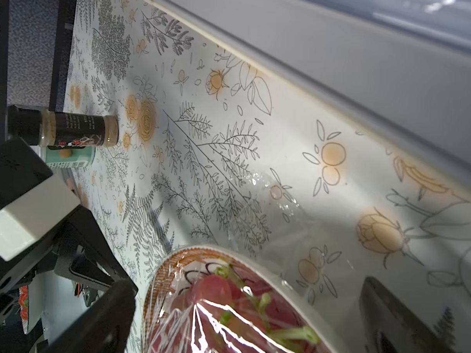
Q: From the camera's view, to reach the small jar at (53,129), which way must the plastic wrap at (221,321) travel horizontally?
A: left
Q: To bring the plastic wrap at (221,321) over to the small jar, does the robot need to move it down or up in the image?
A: up
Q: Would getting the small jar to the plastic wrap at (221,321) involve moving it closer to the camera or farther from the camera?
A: closer
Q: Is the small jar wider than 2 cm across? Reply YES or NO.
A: YES
